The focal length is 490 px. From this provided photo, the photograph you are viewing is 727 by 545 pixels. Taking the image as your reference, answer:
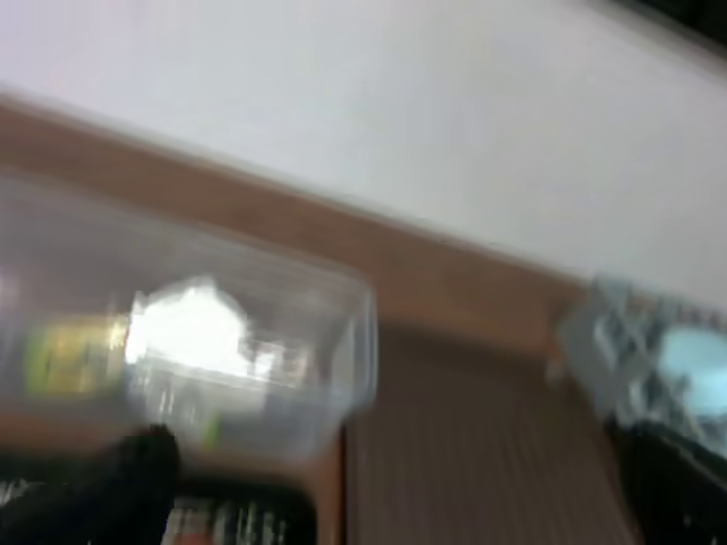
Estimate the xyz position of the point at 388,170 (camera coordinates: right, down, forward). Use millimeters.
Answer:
(37, -146, 704)

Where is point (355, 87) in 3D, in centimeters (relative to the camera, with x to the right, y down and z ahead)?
(-1.0, -23.9, 63.5)

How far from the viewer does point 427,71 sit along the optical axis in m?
0.62

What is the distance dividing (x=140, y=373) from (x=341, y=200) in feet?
1.38

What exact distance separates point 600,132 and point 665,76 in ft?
0.34

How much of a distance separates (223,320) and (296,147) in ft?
1.21

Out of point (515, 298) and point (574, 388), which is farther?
point (515, 298)

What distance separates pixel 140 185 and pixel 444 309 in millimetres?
396

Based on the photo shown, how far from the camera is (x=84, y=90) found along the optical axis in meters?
0.64

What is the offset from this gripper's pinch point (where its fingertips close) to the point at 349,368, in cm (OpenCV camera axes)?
(-1.7, 4.4, 30.8)

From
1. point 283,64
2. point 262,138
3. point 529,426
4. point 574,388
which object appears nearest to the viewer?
point 529,426

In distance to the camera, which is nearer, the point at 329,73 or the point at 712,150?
the point at 329,73

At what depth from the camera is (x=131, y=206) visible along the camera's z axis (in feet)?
1.85

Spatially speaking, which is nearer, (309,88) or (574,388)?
(574,388)

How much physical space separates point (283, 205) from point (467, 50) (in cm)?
31.0

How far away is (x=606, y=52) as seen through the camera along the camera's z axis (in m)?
0.61

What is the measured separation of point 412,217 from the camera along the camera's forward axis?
0.75m

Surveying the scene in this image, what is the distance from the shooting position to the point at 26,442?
13.26 inches

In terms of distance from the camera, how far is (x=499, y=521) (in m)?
0.41

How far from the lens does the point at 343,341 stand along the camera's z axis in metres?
0.45

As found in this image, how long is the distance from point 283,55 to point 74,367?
1.405ft

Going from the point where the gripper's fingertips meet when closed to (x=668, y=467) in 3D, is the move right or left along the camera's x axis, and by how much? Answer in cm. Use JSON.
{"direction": "right", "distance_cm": 4.2}

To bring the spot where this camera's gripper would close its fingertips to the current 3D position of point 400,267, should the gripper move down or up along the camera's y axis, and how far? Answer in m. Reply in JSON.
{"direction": "up", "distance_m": 0.041}

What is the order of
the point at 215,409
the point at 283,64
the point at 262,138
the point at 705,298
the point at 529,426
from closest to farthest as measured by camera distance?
the point at 215,409, the point at 529,426, the point at 283,64, the point at 262,138, the point at 705,298

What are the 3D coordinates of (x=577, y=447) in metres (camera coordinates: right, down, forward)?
(0.227, 0.186, 0.505)

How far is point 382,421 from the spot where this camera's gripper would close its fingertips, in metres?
0.37

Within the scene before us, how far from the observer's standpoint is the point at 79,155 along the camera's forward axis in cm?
60.3
